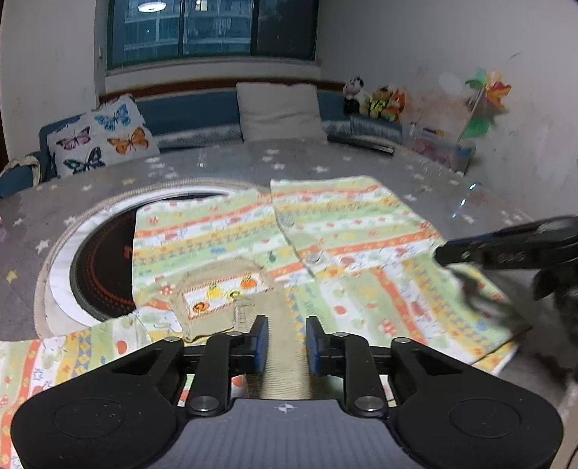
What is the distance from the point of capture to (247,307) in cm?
18.3

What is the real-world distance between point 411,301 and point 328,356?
12.4 cm

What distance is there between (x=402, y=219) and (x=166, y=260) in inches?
10.50

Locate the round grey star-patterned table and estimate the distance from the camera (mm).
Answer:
[216, 165], 467 mm

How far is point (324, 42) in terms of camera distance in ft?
7.931

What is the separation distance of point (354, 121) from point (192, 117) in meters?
1.219

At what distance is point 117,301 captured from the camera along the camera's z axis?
20.0cm

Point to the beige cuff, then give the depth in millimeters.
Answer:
(285, 352), 158 millimeters

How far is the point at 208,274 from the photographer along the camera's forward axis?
0.749 ft

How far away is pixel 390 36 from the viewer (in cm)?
170.7

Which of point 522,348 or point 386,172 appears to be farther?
point 386,172

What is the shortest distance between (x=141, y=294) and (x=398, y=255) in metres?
0.237

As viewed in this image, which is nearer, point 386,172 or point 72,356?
point 72,356

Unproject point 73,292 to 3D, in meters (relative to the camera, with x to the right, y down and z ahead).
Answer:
(-0.198, 0.049, 0.200)

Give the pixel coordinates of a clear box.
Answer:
(443, 150)

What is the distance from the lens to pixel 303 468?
0.118 feet

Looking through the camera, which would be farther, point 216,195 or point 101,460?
point 216,195

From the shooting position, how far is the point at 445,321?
0.611 feet

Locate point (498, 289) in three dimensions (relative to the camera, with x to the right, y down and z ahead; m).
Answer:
(0.212, 0.051, 0.223)

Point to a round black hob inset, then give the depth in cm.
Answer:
[102, 264], 23.7 cm

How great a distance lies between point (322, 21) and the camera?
7.664 ft
